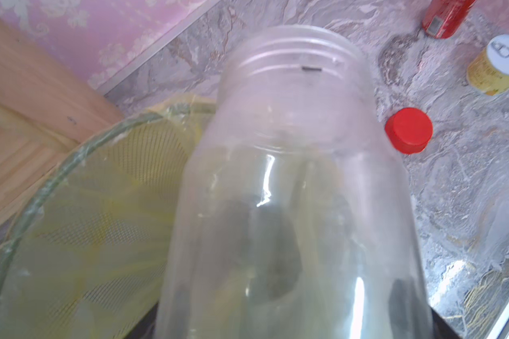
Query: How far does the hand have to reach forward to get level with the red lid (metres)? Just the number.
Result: 0.344
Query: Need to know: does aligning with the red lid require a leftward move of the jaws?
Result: No.
